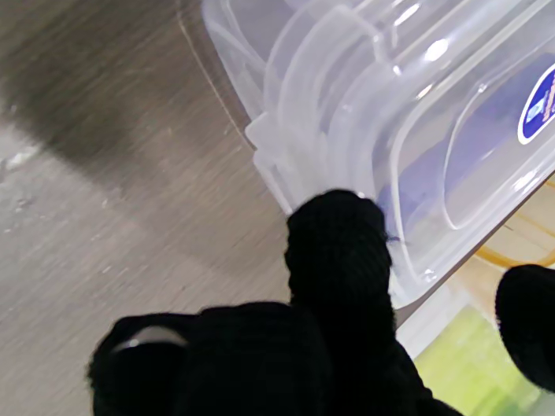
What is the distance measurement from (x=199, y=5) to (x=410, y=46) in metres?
0.068

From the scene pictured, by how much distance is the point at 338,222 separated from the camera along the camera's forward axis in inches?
2.83

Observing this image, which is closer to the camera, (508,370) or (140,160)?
(140,160)

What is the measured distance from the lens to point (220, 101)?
6.54 inches

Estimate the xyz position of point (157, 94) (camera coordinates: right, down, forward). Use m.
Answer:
(-0.039, -0.037, 0.150)

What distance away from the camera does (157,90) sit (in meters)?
0.150

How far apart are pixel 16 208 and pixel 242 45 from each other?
0.291 feet

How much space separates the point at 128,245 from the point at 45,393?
0.083 m

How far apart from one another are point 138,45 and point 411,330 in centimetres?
37.4

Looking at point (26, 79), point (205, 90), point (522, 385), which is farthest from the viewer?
point (522, 385)

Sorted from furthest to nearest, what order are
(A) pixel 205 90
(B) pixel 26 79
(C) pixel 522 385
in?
(C) pixel 522 385
(A) pixel 205 90
(B) pixel 26 79

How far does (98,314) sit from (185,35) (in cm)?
12.0

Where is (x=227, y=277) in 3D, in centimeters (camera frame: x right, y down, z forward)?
(-2.6, 3.6, 22.8)

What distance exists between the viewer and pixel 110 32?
132 millimetres

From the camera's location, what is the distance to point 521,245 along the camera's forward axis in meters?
0.415

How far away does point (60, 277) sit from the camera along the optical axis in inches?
6.64

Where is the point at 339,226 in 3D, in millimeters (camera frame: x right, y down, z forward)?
(11, 3, 72)

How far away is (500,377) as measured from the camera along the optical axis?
35.8 centimetres

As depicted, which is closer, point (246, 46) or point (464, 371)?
point (246, 46)

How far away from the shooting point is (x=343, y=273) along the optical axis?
7.0 centimetres

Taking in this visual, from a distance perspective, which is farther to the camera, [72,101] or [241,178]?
[241,178]

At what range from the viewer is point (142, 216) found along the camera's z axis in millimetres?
175

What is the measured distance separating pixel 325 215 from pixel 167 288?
0.151 meters
